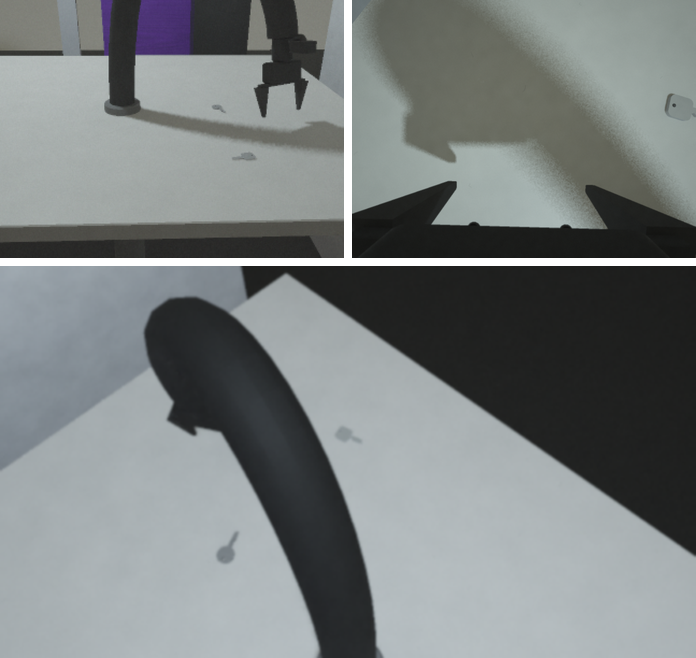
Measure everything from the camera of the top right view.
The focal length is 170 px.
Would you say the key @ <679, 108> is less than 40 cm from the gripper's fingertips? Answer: yes
